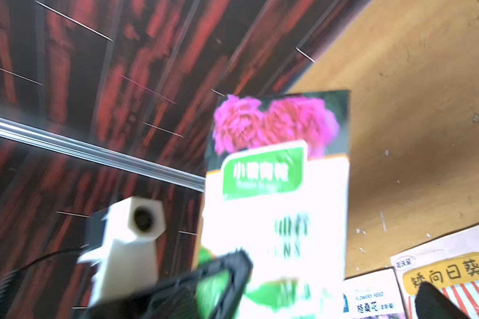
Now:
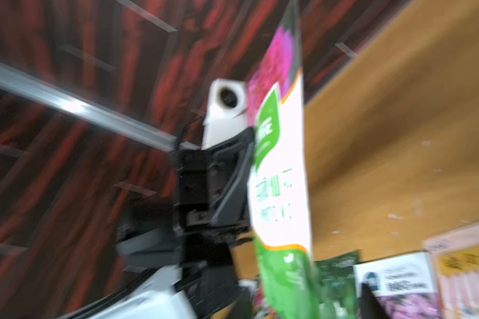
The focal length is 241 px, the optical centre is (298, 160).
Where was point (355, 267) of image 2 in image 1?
hidden
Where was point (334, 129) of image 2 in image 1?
hidden
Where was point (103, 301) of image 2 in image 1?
moved
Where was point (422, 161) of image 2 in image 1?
[383, 172]
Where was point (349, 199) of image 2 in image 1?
hidden
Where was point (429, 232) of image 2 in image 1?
[394, 248]
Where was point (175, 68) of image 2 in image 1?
[117, 80]
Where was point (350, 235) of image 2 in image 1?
hidden
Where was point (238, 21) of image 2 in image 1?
[185, 27]
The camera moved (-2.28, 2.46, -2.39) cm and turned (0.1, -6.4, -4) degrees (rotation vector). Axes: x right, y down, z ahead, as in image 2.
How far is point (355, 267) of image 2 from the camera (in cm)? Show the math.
Match in image 1: hidden, so can't triangulate
Estimated depth ~ 37.1 cm
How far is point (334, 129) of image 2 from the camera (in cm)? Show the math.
Match in image 1: hidden, so can't triangulate
Estimated depth ~ 55.1 cm
